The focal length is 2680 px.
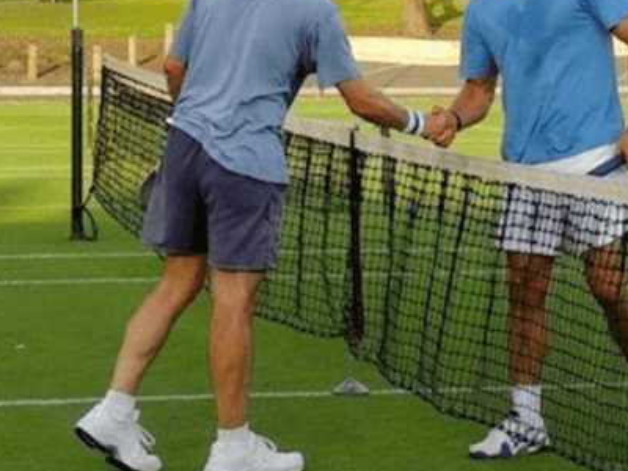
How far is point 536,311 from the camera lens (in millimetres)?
9952

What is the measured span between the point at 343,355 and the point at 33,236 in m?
6.56

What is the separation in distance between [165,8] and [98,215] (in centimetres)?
4074

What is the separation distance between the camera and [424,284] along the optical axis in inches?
605

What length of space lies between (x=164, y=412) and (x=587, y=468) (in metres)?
2.21

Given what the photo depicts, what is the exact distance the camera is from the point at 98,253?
57.9ft

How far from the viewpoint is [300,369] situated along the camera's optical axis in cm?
1244

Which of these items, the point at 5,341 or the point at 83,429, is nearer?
the point at 83,429

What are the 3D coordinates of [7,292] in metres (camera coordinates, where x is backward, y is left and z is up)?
(-15.57, 1.77, -0.33)

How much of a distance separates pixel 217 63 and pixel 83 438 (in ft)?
4.75

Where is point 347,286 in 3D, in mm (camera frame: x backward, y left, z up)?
(-14944, -188, -284)

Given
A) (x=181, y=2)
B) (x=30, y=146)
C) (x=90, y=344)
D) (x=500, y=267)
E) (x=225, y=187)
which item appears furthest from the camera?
(x=181, y=2)

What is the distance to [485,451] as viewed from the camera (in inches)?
393

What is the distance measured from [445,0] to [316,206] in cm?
4525

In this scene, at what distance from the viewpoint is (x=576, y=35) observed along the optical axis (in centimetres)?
964

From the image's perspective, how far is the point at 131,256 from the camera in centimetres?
1741

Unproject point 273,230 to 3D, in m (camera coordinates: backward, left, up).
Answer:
(-9.31, 0.14, 0.02)

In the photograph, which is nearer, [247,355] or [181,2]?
[247,355]

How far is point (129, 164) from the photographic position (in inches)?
803

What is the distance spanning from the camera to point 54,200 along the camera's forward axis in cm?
2240

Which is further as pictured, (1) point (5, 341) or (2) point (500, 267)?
(2) point (500, 267)

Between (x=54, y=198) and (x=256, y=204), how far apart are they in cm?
1346

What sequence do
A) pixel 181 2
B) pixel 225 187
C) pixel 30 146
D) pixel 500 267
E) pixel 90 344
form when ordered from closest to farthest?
1. pixel 225 187
2. pixel 90 344
3. pixel 500 267
4. pixel 30 146
5. pixel 181 2
